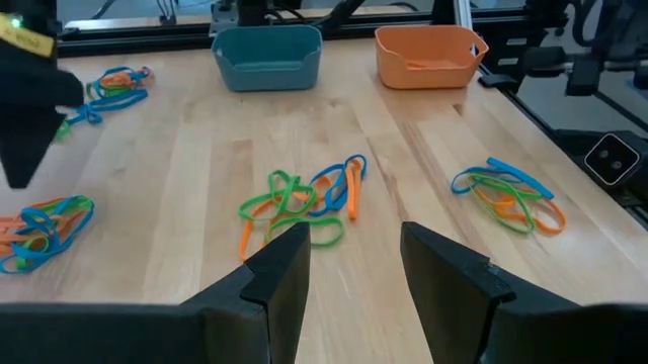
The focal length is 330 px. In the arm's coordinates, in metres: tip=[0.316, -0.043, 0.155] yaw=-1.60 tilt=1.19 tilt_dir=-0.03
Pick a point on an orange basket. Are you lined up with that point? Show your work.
Orange basket: at (430, 70)
Spot straight below the gripper: below the picture
Error right in the picture ≈ 0.138 m
Error up in the picture ≈ 0.384 m
Picture right, in the arm's axes = (cos(yaw), sin(yaw)) = (cos(-1.60), sin(-1.60)) = (-0.029, -1.000)
Picture up, in the arm's axes = (-sin(yaw), cos(yaw)) = (1.000, -0.029)
Move = error right * picture right + error up * picture up = 0.138 * (-0.029, -1.000) + 0.384 * (1.000, -0.029) = (0.380, -0.149) m
New position = tip + move = (0.316, -0.043) + (0.380, -0.149) = (0.696, -0.192) m
Distance to move = sqrt(0.380^2 + (-0.149)^2) = 0.408 m
Lined up (within 0.02 m)? 0.408 >= 0.02, so no
